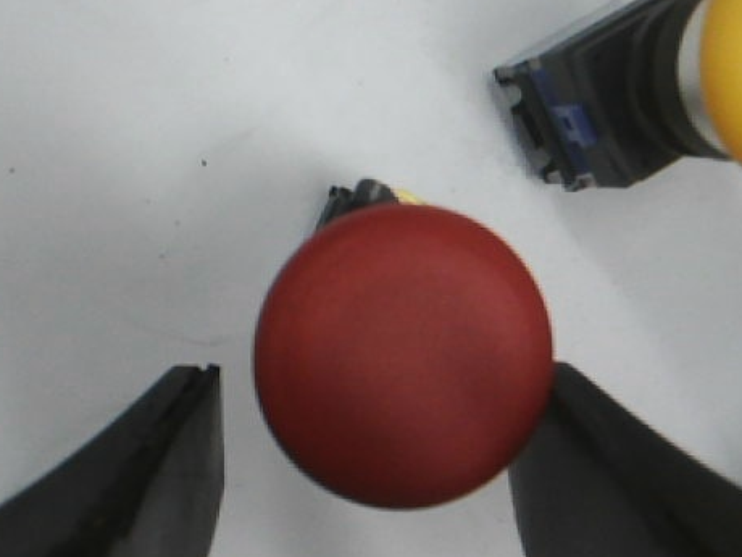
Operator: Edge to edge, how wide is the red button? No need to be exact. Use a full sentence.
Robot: The real width of the red button is roughly 4 centimeters.
